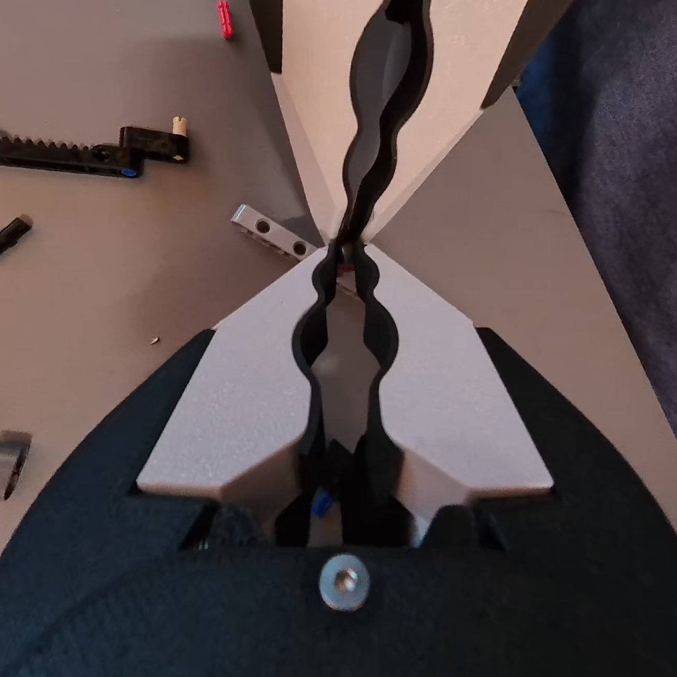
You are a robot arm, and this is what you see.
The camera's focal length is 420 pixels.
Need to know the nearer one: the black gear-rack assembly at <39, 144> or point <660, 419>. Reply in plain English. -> The closer one is the black gear-rack assembly at <39, 144>.
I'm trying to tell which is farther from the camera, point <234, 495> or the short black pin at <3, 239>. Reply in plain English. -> The short black pin at <3, 239> is the more distant one.
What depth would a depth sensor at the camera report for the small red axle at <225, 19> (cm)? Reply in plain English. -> I'd say 15.9 centimetres.
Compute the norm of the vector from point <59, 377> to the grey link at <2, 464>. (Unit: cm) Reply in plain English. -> About 2.7 centimetres.
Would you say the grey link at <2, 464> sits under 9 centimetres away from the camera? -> No.
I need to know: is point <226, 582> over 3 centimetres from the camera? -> Yes.
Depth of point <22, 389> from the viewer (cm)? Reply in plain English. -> It's roughly 13.5 centimetres from the lens.
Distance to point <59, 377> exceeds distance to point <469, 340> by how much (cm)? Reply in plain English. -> Estimated 4.7 centimetres.
